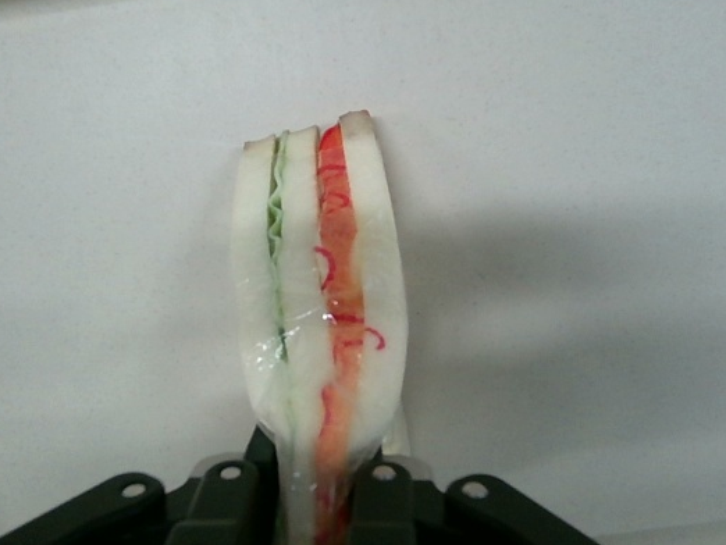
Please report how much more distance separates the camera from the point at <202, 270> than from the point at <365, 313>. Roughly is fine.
Roughly 0.07 m.
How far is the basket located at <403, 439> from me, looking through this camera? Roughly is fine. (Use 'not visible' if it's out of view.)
not visible
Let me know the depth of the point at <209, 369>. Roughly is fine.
Roughly 0.22 m.
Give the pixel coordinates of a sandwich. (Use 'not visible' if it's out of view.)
<320, 323>
